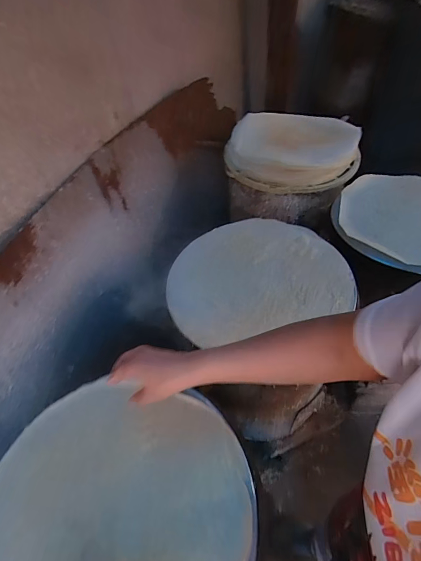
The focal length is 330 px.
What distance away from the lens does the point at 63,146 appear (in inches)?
30.83

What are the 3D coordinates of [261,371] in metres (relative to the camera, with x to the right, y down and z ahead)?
(0.066, 0.116, 0.419)

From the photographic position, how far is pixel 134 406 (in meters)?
0.499

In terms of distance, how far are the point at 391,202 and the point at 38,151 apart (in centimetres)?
83.9

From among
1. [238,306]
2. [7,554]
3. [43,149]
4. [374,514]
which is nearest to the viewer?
[374,514]

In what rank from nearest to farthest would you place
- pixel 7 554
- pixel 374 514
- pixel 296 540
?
pixel 374 514 < pixel 7 554 < pixel 296 540

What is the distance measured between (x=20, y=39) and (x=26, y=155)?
0.691 feet

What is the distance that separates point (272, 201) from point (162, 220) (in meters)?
0.382

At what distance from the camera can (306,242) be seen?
2.427ft

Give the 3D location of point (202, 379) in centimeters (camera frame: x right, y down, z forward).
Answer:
(-1.1, 12.9, 42.6)

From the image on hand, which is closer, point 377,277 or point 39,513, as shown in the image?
point 39,513

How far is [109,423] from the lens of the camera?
486mm

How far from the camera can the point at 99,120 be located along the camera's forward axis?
0.858 meters

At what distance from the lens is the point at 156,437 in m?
0.477

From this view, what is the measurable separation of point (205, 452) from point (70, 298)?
1.700 feet

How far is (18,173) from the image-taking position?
694 mm

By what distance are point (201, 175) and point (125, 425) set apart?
91.6 centimetres

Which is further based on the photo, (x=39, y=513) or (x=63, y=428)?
(x=63, y=428)

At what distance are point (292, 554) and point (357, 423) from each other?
49.0 centimetres

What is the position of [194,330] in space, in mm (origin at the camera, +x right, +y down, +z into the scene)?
(-30, 92, 603)

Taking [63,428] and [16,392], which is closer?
[63,428]

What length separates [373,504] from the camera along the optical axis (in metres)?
0.289

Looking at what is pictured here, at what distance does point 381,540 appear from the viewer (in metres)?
0.273
